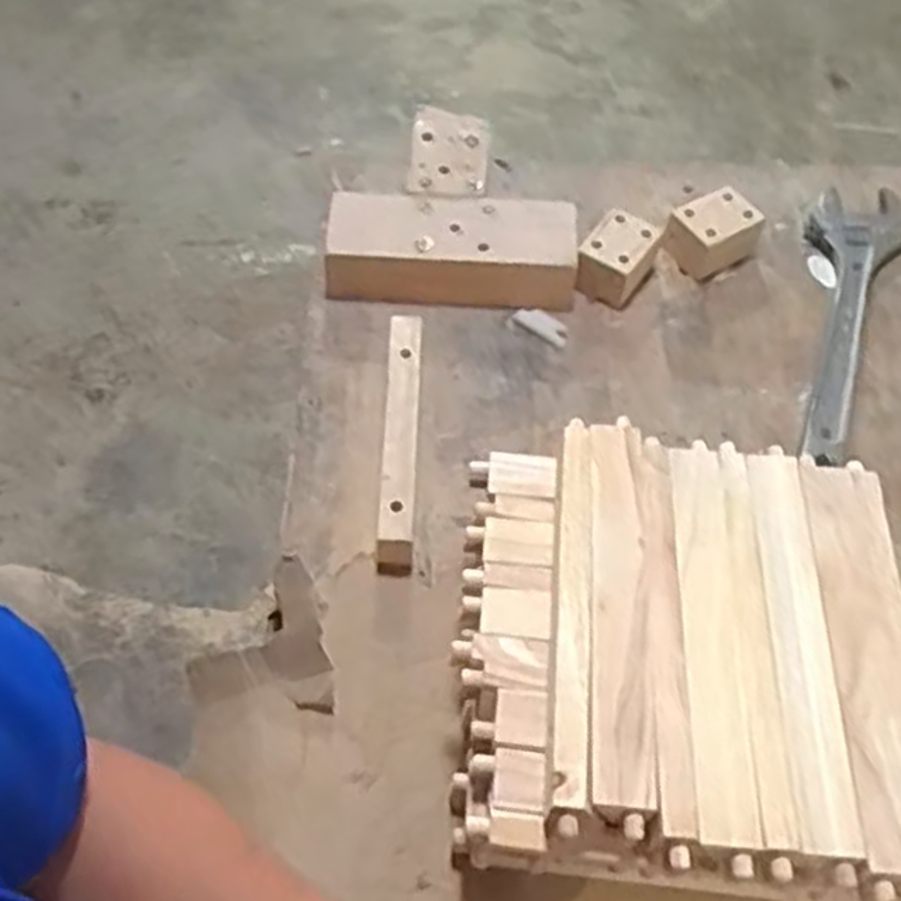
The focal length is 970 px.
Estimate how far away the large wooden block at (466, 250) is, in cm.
91.3
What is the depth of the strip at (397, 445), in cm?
80.3
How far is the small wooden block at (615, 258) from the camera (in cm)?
91.7
